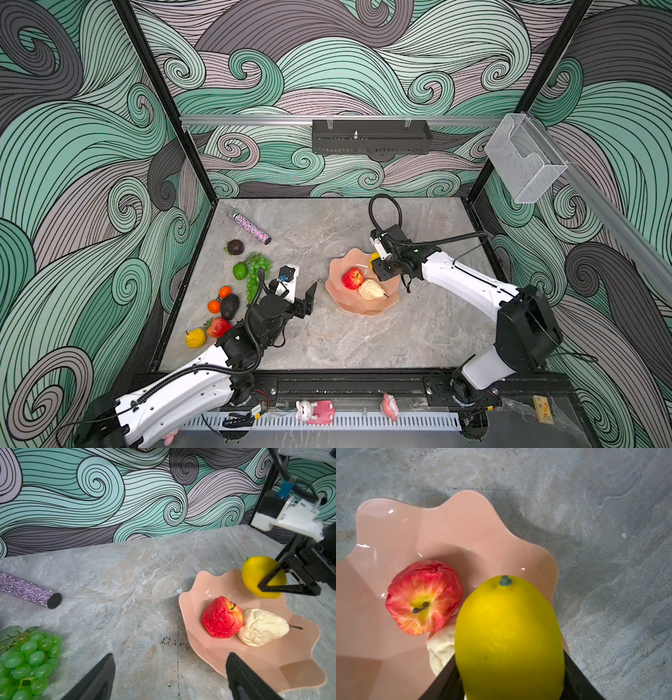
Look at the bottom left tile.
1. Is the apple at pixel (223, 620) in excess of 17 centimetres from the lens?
Yes
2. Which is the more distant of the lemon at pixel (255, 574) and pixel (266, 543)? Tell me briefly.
Looks like pixel (266, 543).
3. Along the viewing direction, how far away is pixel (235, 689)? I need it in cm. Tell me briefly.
Looks like 8.0 centimetres.
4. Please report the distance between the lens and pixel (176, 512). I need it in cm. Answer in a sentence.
Pixel (176, 512) sits about 62.7 centimetres away.
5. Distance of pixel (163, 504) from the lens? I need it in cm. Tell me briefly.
Roughly 58.7 centimetres from the viewpoint.
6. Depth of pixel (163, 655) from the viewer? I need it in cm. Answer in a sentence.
That's 26.6 centimetres.
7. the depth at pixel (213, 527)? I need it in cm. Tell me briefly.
Depth: 74.6 centimetres.
